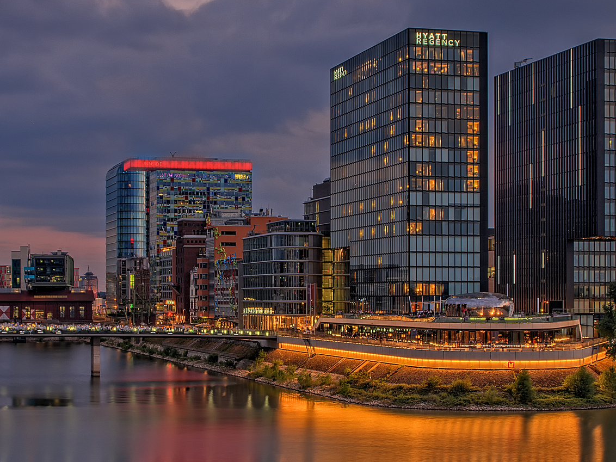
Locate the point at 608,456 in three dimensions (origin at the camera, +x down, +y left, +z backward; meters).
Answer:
(18.02, -23.91, -68.96)

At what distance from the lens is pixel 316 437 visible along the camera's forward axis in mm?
76618

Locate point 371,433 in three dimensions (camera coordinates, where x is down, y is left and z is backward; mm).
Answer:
(18261, -5759, -77999)

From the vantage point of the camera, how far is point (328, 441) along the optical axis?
245 ft

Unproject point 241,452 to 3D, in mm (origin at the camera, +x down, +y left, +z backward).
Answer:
(18257, 5442, -71236)

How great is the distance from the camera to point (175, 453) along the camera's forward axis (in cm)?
7123

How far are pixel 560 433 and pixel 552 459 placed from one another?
10610 mm

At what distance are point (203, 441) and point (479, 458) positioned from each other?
79.1 feet

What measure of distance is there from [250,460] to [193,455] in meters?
5.15

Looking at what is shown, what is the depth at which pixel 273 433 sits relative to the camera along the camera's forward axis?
79.4m

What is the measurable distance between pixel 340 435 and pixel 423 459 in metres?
11.9

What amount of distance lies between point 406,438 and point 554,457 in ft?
42.4

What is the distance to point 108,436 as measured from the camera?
78.3 m

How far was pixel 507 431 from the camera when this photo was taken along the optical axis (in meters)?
78.3

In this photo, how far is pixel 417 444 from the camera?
72.8 meters

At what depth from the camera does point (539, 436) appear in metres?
76.1

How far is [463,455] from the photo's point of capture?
225ft
